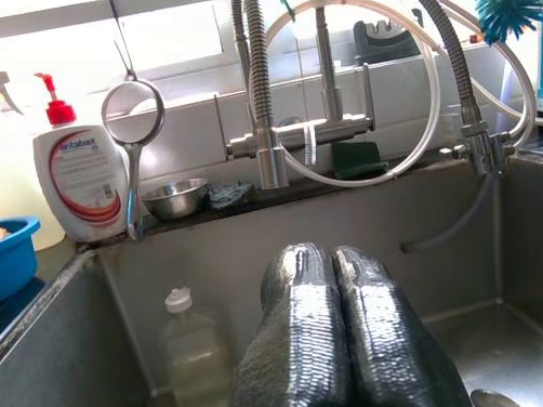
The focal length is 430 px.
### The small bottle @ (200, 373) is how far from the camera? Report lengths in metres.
0.510

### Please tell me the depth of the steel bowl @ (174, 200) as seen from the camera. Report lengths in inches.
20.2

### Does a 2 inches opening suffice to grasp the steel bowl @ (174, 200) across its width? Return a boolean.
false

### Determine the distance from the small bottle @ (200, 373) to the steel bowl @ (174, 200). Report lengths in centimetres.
20.9

